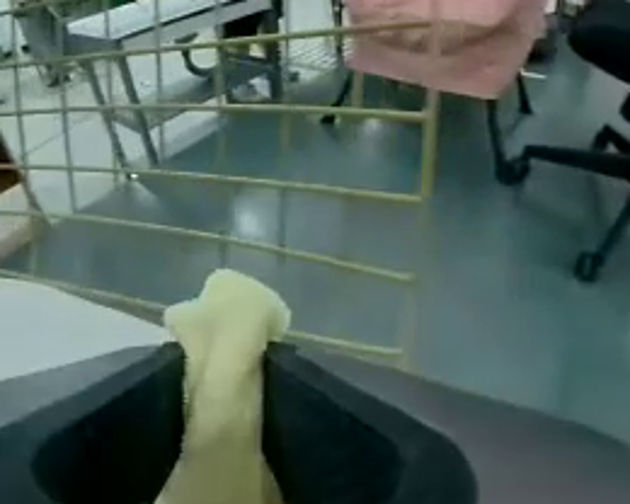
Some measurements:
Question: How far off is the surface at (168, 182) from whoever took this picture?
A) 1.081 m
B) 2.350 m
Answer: A) 1.081 m

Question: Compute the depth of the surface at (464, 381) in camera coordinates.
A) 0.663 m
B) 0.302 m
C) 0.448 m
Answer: A) 0.663 m

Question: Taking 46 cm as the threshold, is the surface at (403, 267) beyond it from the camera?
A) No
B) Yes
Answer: B) Yes

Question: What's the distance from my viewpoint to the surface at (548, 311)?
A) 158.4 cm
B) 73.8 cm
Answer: B) 73.8 cm

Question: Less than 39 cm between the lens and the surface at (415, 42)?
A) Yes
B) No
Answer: B) No

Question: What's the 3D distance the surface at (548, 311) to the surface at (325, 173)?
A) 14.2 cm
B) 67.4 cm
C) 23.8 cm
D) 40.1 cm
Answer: B) 67.4 cm

